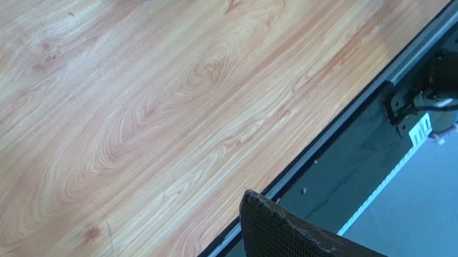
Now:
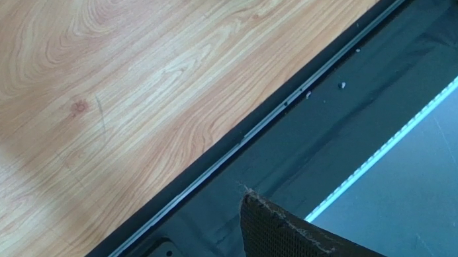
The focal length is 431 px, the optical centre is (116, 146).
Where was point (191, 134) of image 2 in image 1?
[184, 244]
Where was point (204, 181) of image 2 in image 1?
out of view
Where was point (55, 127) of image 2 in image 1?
[70, 253]
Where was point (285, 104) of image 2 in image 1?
hidden
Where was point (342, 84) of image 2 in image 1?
[304, 190]
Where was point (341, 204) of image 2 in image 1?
out of view
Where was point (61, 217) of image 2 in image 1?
out of view
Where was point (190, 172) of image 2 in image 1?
out of view
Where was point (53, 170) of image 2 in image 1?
out of view
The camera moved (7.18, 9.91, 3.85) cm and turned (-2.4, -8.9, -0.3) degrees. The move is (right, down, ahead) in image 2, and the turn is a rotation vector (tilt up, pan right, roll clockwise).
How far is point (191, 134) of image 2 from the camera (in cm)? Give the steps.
In image 1: (184, 244)
Lens distortion: small
Corrected for the turn = (184, 244) rotated by (2.4, 8.9, 0.3) degrees = (254, 229)
Disparity in y = 229 - 134 = 95 px
Pixels from centre = 229 - 146 = 83 px
Depth = (focal length * move down - pixels from centre * move ahead) / disparity = (431 * 9.91 - 83 * 3.85) / 95 = (4271.21 - 319.55) / 95 = 3951.66 / 95 = 41.6 cm
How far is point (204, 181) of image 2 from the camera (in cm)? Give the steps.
In image 1: out of view, so can't triangulate
Depth by eye: about 43.0 cm
